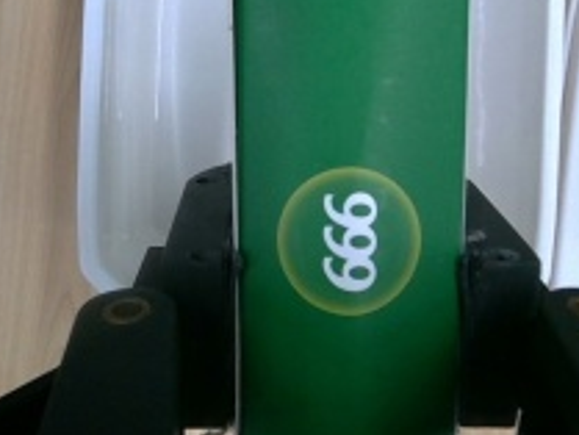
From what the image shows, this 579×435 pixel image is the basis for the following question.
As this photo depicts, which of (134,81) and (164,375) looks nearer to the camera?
(164,375)

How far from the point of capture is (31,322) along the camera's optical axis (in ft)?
1.094

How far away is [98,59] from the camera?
0.680 feet

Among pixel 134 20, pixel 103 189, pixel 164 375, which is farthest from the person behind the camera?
pixel 134 20

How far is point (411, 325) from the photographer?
8.0cm

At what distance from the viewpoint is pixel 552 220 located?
0.766 feet

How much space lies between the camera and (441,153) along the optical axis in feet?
0.252

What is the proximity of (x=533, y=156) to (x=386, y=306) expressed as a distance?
18.2 centimetres

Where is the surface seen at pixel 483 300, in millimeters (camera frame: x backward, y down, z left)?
(-80, 11, -25)

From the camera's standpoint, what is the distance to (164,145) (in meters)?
0.335

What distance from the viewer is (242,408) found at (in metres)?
0.084

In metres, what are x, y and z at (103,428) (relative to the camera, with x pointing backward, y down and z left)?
(-0.056, 0.019, 0.017)

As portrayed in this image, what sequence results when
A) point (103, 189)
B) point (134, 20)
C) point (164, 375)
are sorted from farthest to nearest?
point (134, 20) → point (103, 189) → point (164, 375)

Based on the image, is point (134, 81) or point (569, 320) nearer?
point (569, 320)

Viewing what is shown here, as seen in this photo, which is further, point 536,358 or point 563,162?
point 563,162

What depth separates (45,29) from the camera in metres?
0.323

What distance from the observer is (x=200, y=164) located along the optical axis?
33.9 centimetres

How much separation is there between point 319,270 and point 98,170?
0.494 feet

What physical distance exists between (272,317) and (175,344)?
1.6 cm

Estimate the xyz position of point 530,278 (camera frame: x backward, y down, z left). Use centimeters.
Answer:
(-8.0, 0.8, -3.2)

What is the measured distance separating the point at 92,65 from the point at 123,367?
0.167 meters
